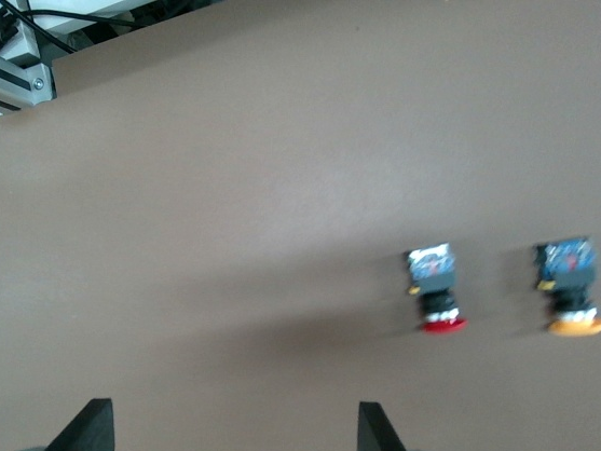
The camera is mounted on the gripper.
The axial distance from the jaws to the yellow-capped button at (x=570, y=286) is 18.4 centimetres.
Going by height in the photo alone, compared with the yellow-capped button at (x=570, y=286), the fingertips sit lower.
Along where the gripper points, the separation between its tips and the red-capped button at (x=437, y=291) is 20.7 centimetres.
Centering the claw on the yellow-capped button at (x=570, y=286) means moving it 26.7 centimetres to the right and 1.7 centimetres up.
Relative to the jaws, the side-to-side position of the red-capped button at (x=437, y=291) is 16.4 centimetres to the right.
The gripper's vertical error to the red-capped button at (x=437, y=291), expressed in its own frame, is 0.8 centimetres up.
